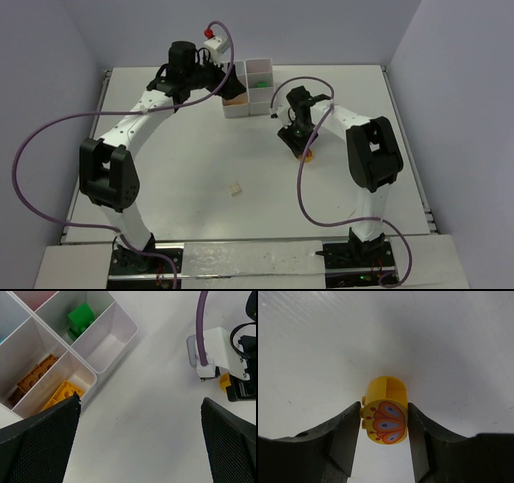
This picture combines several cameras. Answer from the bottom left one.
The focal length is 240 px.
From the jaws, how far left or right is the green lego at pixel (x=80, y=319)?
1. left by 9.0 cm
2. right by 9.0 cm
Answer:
1. left by 9.0 cm
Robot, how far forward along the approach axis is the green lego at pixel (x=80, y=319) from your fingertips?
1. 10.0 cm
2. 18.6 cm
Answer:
2. 18.6 cm
